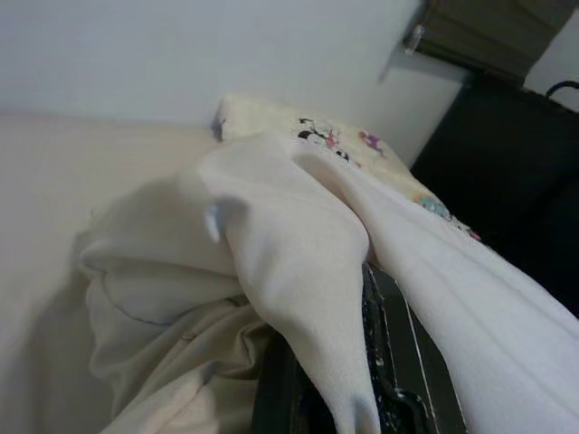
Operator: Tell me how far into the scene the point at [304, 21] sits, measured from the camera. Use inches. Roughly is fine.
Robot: 35 inches.
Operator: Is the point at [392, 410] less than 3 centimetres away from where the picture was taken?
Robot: no
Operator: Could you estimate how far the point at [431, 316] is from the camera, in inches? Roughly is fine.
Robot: Maybe 3 inches.
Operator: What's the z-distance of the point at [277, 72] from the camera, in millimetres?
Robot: It's roughly 940 millimetres from the lens.
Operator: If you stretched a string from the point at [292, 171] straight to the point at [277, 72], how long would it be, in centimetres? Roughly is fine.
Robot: Estimated: 90 centimetres.
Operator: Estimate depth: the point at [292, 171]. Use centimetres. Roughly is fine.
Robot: It's roughly 11 centimetres from the lens.
